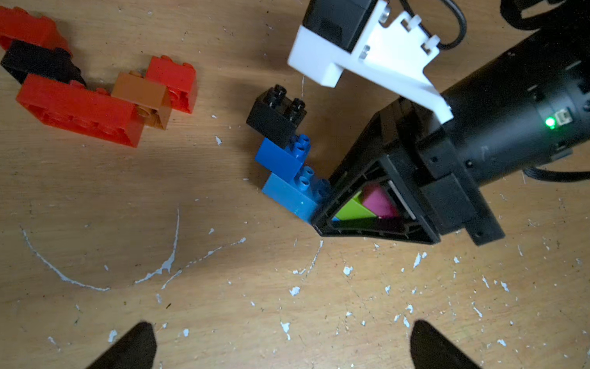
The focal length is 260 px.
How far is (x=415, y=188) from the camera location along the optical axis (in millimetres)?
142

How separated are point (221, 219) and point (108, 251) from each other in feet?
0.265

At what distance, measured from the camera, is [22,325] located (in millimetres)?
150

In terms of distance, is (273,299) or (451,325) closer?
(273,299)

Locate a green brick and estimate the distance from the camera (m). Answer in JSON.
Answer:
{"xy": [353, 209], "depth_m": 0.179}

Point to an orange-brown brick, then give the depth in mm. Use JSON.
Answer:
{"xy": [144, 100], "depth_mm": 177}

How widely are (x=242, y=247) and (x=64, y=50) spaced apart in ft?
0.593

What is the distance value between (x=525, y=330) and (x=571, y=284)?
3.66 inches

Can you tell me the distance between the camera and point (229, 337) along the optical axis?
188 millimetres

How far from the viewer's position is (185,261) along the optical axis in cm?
18.9

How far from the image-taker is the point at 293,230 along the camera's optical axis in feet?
0.730

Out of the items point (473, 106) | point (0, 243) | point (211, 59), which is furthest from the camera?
point (211, 59)

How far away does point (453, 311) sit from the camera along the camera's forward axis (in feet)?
0.840

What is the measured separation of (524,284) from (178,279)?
13.46 inches

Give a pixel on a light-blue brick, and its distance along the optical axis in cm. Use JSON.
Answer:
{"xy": [293, 193], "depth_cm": 18.2}

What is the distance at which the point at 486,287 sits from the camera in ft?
0.904

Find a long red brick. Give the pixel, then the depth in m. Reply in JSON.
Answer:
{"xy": [79, 112], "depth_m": 0.161}

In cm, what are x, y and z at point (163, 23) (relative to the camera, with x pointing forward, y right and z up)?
(22.6, -11.7, 13.5)

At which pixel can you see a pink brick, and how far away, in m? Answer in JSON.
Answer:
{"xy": [377, 199], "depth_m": 0.168}

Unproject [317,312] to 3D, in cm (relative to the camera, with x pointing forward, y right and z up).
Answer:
(21.3, 1.7, -9.7)

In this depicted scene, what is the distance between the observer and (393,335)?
231 millimetres

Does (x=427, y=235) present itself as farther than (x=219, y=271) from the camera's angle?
No
